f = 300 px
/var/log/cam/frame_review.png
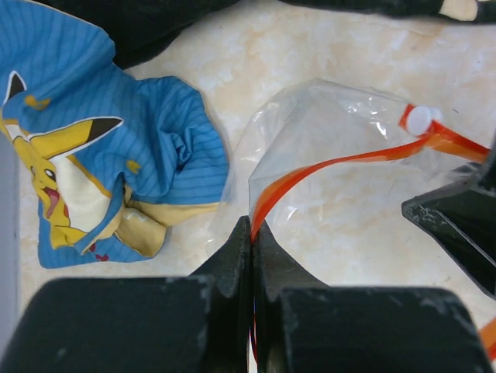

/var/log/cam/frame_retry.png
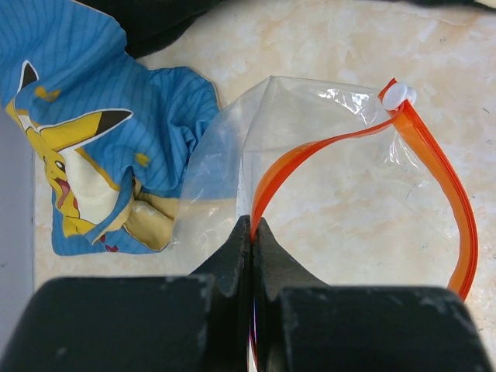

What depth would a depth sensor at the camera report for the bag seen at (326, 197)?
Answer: ~32.9 cm
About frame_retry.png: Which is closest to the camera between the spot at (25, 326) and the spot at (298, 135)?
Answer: The spot at (25, 326)
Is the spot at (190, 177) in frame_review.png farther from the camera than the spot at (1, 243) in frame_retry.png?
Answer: No
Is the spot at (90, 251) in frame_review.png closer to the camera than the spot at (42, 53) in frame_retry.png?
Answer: No
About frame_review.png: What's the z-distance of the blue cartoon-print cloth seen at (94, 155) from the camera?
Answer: ~31.9 cm
